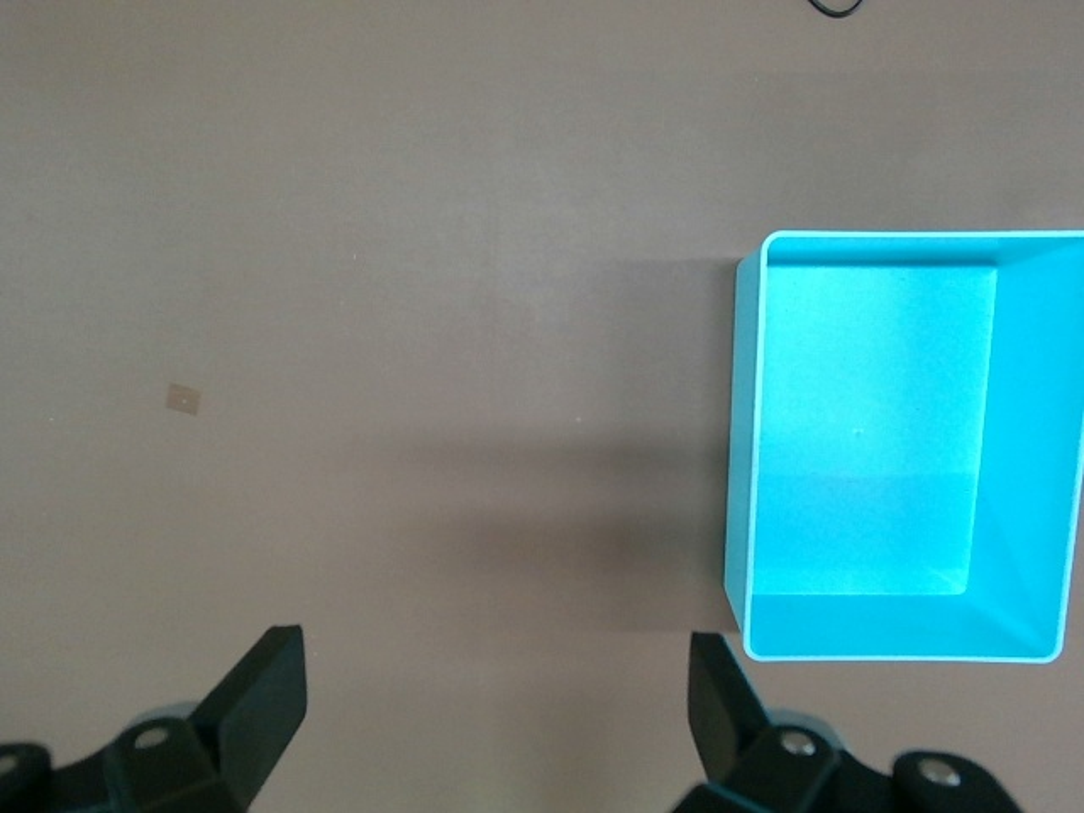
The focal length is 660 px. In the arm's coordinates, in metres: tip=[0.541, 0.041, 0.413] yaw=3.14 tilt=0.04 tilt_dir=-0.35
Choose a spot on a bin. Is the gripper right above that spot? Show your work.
Bin: at (746, 507)
Going straight down, the gripper lands at: (545, 427)
Offset right in the picture ≈ 0.156 m
Offset up in the picture ≈ -0.054 m
Picture right, in the arm's axes = (cos(yaw), sin(yaw)) = (cos(3.14), sin(3.14)) = (-1.000, 0.002)
Picture up, in the arm's axes = (-sin(yaw), cos(yaw)) = (-0.002, -1.000)
Move = offset right · picture right + offset up · picture up = 0.156 · (-1.000, 0.002) + (-0.054) · (-0.002, -1.000) = (-0.156, 0.054) m
Goal = tip + move = (0.541, 0.041) + (-0.156, 0.054) = (0.385, 0.095) m
Distance to move = √((-0.156)² + 0.054²) = 0.165 m
Lined up (within 0.02 m)? 0.165 ≥ 0.02, so no
